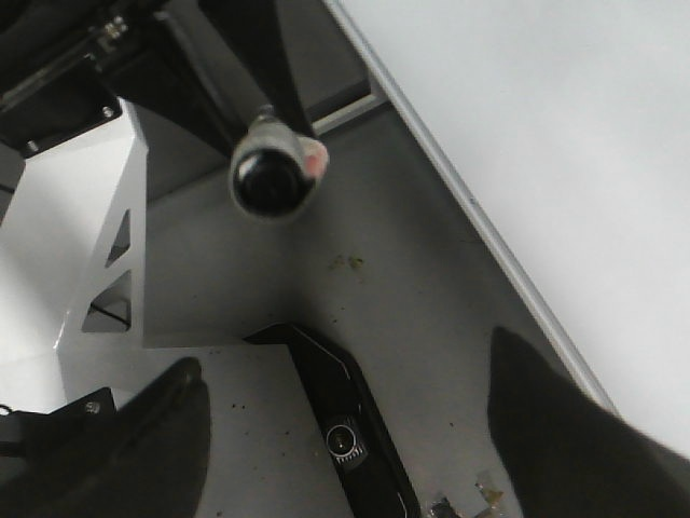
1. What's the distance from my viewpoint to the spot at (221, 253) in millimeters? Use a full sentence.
The spot at (221, 253) has a depth from the camera of 1254 mm.
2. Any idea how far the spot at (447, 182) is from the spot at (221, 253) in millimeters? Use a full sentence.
distance from the spot at (447, 182) to the spot at (221, 253) is roughly 865 mm
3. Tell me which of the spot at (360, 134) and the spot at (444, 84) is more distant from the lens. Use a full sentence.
Of the spot at (360, 134) and the spot at (444, 84), the one farther from the camera is the spot at (360, 134).
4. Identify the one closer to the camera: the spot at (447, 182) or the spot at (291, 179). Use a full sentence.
Of the spot at (447, 182) and the spot at (291, 179), the one in front from the camera's view is the spot at (291, 179).
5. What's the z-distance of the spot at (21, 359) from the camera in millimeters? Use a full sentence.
The photo places the spot at (21, 359) at a depth of 487 mm.
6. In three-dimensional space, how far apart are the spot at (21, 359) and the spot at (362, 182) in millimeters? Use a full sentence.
The spot at (362, 182) lies at a distance from the spot at (21, 359) of about 873 mm.
